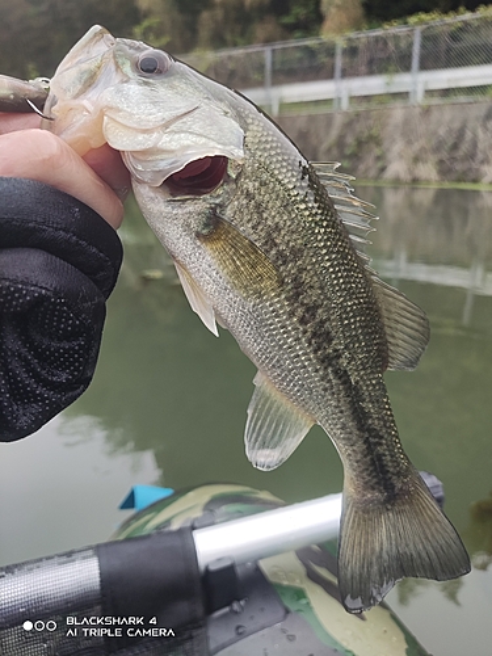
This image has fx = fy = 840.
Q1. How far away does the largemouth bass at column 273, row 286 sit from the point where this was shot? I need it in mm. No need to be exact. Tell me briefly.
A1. Close to 370 millimetres.

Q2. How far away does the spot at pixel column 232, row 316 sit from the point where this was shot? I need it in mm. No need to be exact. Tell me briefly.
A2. Close to 375 millimetres.

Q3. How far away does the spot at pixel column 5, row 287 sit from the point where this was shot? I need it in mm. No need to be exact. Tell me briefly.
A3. Close to 326 millimetres.

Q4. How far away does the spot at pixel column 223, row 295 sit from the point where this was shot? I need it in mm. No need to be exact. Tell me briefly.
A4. Close to 371 millimetres.

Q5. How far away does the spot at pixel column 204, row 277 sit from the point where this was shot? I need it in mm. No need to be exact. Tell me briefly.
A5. Close to 368 millimetres.

